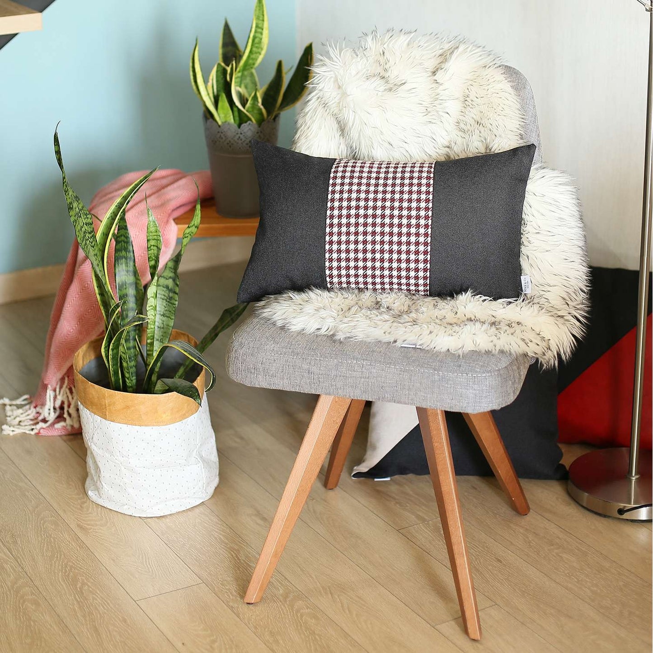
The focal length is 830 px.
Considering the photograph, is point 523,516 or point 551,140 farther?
point 551,140

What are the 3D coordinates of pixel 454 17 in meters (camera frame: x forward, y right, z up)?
(2.28, 0.35, 0.84)

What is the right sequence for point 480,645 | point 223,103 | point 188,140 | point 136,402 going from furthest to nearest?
point 188,140, point 223,103, point 136,402, point 480,645

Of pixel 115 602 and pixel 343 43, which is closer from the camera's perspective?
pixel 115 602

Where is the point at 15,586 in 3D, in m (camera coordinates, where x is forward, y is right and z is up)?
(1.47, -0.55, -0.46)

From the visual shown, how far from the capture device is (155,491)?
1669 mm

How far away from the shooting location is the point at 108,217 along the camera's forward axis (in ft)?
5.36

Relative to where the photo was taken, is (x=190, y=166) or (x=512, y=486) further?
(x=190, y=166)

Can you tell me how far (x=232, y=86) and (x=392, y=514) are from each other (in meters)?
1.02

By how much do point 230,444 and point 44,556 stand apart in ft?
1.73

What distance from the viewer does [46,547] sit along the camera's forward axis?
158cm

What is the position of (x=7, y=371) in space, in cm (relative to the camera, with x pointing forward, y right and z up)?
(229, -88, -12)

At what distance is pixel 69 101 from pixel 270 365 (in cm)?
173

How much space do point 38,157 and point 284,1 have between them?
3.39 ft

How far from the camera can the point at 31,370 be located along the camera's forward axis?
230 cm

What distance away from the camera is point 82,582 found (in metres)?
1.49

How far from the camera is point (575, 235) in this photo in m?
1.54

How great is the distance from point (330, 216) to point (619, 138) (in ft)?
2.88

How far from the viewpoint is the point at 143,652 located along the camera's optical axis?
4.34ft

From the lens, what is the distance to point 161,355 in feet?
5.43

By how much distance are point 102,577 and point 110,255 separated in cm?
74

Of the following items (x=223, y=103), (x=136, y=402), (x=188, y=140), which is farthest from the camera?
(x=188, y=140)

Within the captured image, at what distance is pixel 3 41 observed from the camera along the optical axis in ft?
8.38
